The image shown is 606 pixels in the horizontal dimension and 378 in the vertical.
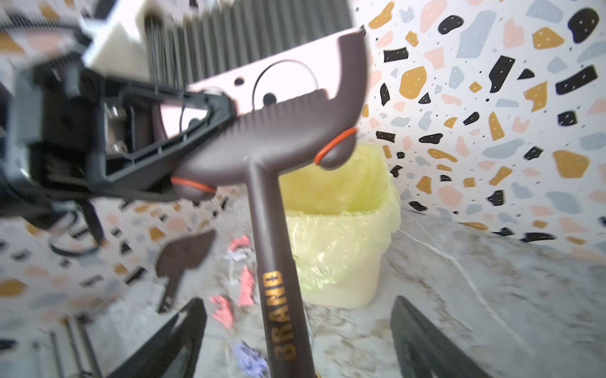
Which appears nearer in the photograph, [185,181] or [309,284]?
[185,181]

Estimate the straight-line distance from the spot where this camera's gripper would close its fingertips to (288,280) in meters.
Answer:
0.021

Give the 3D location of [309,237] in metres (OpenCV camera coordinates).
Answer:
(0.015, 0.064, 0.289)

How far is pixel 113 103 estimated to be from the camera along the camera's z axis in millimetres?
118

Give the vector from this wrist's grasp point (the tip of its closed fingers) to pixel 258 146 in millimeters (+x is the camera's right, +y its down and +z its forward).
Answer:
(-22, -72, 28)

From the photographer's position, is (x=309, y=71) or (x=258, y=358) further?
(x=258, y=358)

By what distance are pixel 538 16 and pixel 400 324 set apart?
1.734ft

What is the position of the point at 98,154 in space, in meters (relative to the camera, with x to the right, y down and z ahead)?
(-0.101, -0.016, 0.108)

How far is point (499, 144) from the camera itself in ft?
1.484

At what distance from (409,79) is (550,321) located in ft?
1.656

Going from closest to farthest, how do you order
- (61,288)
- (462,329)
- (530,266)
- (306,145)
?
1. (306,145)
2. (462,329)
3. (530,266)
4. (61,288)

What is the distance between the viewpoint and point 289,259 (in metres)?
0.118

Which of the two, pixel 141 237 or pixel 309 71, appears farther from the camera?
pixel 141 237

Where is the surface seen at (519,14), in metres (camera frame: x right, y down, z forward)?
(0.366, -0.267, 0.352)

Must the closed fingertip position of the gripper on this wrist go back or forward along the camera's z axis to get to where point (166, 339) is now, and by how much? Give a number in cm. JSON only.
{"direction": "back", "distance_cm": 2.5}

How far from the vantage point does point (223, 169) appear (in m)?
0.127

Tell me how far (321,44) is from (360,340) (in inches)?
18.16

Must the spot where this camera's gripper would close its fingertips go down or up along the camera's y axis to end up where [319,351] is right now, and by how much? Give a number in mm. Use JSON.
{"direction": "down", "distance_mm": 241}

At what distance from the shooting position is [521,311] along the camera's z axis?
0.394m

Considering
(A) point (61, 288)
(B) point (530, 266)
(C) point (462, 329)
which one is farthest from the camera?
(A) point (61, 288)

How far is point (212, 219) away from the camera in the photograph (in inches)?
33.20

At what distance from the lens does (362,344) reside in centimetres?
39.9

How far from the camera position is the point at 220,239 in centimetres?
68.2

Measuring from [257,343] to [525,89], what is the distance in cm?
68.5

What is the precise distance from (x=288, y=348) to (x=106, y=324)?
2.210 ft

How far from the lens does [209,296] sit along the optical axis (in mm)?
531

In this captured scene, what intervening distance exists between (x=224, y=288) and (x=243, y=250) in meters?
0.105
